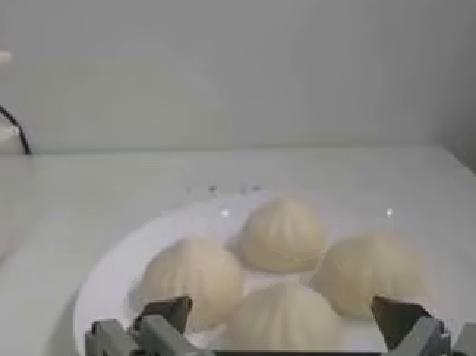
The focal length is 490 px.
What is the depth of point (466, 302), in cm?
37.1
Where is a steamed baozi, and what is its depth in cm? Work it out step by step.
Pixel: (286, 318)
Opposite edges: (232, 317), (339, 317)
Size in the image = 339 − 232 = 107 px
True size ≈ 6.8 cm
Distance = focal length × true size ÷ size in the image = 490 × 6.8 ÷ 107 = 31.1 cm
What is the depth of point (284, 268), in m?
0.419
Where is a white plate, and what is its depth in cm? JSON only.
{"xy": [465, 299], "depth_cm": 37.4}
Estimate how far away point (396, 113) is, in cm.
73.9
